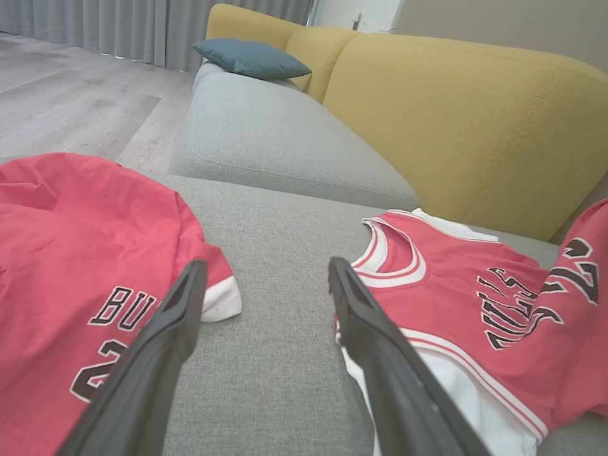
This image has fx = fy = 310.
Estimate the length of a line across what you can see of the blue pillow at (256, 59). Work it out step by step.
Real size ≈ 65.1 cm
Edge pixels: (192, 45), (310, 71)
Size in pixels = √((310 − 192)² + (71 − 45)²) = 121 px
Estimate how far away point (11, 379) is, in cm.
13.6
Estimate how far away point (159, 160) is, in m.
1.305
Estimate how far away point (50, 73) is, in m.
2.023
